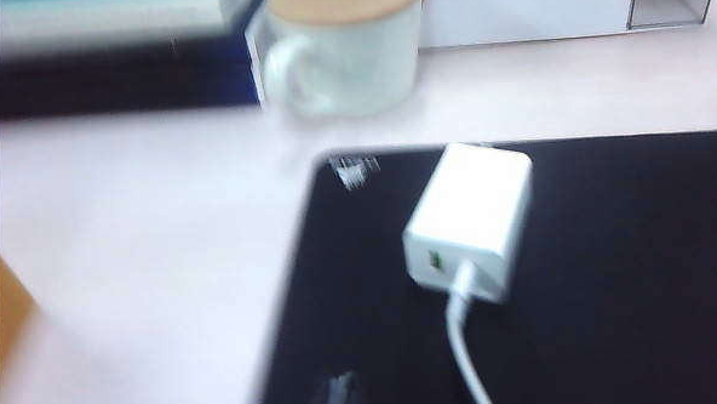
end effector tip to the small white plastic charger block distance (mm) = 154
